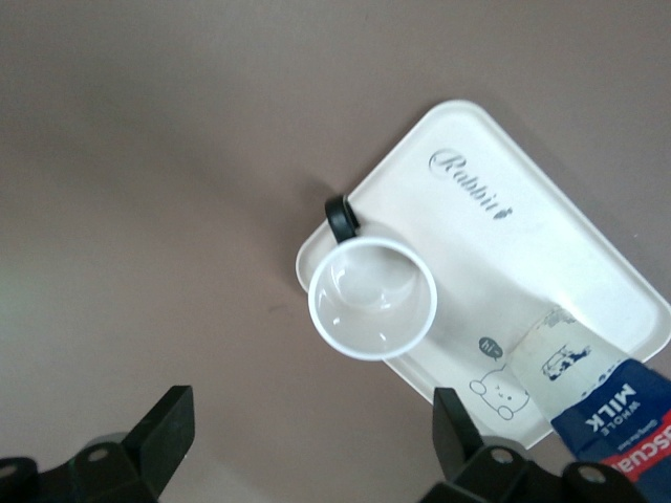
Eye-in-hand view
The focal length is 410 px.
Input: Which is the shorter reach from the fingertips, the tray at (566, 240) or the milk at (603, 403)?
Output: The milk is closer.
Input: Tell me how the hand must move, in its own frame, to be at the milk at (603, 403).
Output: In the gripper's own frame, the offset from the fingertips to the milk at (603, 403) is 18.4 cm to the right, 4.4 cm down and 9.8 cm forward.
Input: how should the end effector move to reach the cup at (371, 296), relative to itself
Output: The fingertips need to go 4.1 cm to the right, 0.4 cm up and 22.8 cm forward.
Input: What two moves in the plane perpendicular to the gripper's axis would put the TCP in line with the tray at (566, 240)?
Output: In gripper coordinates, pointing the fingers straight at the tray at (566, 240) calls for a shift of 21.6 cm to the right and 5.8 cm up.
